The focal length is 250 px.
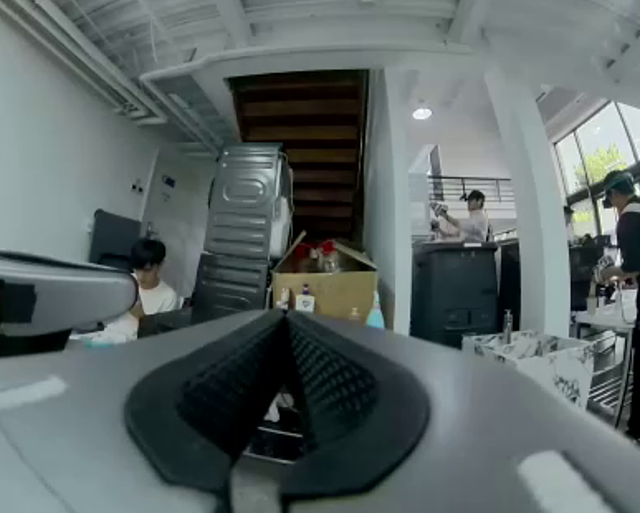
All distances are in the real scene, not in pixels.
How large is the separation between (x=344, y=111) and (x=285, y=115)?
0.57 metres

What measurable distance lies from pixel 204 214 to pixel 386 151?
11.132 feet

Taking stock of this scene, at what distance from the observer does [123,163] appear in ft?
7.04

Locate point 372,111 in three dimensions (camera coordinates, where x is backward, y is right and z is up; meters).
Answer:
(-2.276, 0.586, 1.453)

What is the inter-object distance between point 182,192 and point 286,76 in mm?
2467

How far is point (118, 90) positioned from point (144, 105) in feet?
1.09

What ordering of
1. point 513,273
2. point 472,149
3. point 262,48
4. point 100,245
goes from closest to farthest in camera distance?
point 262,48, point 513,273, point 100,245, point 472,149

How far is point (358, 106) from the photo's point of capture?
6.700ft

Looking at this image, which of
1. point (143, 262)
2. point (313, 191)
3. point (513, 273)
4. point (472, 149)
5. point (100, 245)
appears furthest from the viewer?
point (472, 149)

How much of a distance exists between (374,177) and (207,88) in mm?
1854

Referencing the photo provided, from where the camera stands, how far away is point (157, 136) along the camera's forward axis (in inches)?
101.95

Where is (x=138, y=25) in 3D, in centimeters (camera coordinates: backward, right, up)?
(-114.1, -148.5, 181.3)

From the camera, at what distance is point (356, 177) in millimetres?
2662

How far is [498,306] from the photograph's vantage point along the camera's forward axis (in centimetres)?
159.2

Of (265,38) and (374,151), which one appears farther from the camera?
(374,151)

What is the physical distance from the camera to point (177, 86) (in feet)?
6.01

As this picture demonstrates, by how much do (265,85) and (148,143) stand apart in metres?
1.80

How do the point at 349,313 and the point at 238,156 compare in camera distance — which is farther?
the point at 238,156

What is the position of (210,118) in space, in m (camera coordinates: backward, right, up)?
(-2.581, -1.354, 1.676)

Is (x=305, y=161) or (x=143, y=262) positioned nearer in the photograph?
(x=143, y=262)

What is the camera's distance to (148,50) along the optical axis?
56.07 inches

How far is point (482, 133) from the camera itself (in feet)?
20.66

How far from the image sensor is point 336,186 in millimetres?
2945
